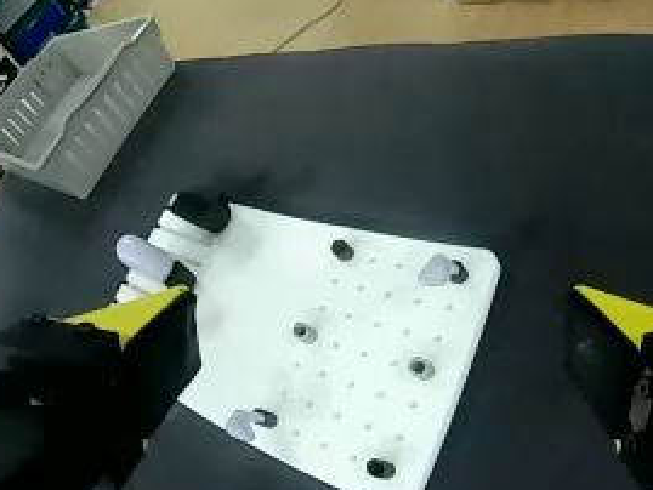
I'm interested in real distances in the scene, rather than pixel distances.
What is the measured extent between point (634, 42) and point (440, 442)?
0.31 metres

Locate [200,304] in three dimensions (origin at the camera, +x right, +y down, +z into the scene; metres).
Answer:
(-0.095, 0.048, 0.381)

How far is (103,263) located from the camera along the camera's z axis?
478 mm

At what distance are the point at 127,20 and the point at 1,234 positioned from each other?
1.155 ft

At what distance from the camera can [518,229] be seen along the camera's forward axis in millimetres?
295

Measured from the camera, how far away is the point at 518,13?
146.6 centimetres

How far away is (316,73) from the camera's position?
47.2 cm

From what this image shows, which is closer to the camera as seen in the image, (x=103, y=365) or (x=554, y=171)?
(x=103, y=365)

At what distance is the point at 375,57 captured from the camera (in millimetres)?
443

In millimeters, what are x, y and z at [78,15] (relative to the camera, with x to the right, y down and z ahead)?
(-2030, -1656, 3439)

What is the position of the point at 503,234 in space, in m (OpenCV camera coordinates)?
(0.106, -0.004, 0.298)

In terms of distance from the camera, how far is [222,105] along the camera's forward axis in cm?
52.0

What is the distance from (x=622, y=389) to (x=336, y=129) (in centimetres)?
36.2

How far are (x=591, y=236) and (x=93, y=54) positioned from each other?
742 mm

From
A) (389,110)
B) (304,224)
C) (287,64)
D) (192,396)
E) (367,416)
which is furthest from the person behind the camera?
(287,64)

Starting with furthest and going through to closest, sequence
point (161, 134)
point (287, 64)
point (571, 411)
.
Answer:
point (161, 134) → point (287, 64) → point (571, 411)

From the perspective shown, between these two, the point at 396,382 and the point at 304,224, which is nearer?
the point at 396,382

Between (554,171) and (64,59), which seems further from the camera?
(64,59)

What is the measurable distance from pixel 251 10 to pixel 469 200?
2330 millimetres

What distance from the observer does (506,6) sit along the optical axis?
4.949 feet

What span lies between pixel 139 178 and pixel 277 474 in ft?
1.15

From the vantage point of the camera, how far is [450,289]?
29.3cm

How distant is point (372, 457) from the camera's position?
10.46 inches
